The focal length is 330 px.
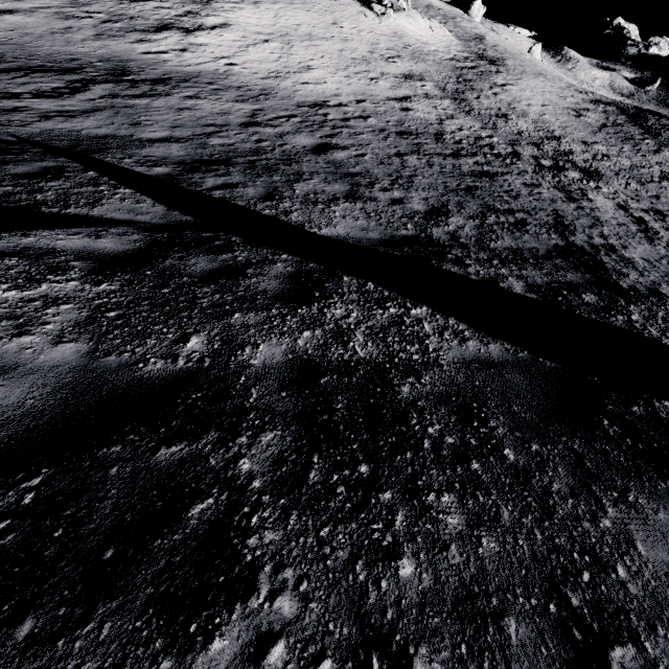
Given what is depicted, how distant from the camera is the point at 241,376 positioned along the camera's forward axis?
2.67 metres

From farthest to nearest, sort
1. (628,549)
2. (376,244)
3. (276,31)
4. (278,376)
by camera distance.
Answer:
(276,31) → (376,244) → (278,376) → (628,549)

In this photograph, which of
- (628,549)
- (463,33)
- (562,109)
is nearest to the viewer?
(628,549)

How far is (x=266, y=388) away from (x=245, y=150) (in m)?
10.0

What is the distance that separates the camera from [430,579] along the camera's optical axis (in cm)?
156

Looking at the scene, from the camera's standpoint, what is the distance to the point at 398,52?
27234mm

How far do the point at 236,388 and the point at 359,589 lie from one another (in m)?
1.53

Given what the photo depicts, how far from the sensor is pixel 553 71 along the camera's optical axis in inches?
1724

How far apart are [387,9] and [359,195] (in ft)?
113

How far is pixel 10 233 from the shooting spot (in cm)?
383

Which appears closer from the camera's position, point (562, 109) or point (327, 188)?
point (327, 188)

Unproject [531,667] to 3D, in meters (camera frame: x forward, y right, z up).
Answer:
(1.33, 0.78, -1.33)

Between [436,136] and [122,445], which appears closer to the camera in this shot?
[122,445]

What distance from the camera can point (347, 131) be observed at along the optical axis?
13711 millimetres

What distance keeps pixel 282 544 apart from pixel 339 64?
89.9ft

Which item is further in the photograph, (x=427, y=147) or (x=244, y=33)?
(x=244, y=33)

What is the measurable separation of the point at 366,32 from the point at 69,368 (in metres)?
36.1

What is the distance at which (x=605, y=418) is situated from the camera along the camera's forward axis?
303 centimetres

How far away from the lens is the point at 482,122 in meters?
19.5

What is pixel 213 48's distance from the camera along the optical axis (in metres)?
18.7

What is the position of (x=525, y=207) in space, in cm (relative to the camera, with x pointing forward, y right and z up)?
(1013, 578, 385)

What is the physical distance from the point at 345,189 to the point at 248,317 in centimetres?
632

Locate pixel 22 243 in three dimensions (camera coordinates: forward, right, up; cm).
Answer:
(371, -347, 102)
